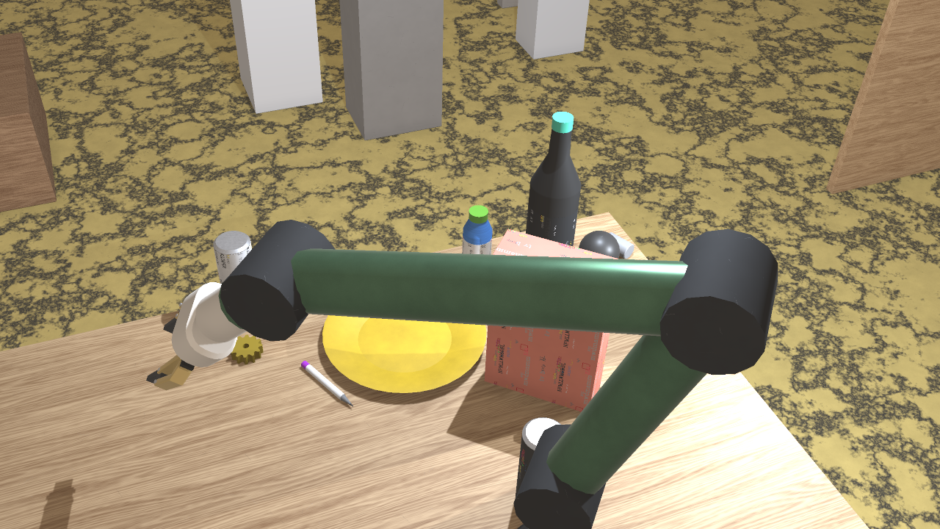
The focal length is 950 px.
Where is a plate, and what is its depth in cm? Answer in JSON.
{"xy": [402, 351], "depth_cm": 140.2}
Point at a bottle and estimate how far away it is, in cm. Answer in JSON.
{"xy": [555, 188], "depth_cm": 139.1}
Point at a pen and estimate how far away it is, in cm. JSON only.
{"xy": [325, 382], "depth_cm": 134.4}
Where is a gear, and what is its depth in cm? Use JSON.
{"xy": [247, 350], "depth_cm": 137.9}
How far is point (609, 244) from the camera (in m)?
1.517
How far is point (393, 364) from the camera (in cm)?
138.2
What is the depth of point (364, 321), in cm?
144.7
